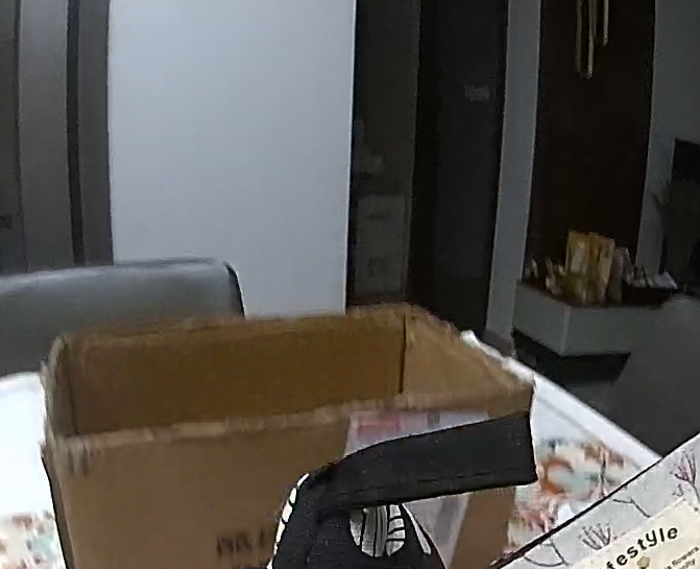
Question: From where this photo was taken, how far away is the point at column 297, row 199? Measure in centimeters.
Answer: It's 157 cm away.

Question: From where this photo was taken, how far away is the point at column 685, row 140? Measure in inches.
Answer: Around 107 in.

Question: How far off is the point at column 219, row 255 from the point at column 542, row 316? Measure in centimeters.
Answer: ~150 cm

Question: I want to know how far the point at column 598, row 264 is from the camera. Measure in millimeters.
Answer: The depth is 2476 mm.

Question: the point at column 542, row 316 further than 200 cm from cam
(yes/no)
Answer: Yes

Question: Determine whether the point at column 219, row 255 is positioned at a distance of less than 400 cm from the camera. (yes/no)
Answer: Yes

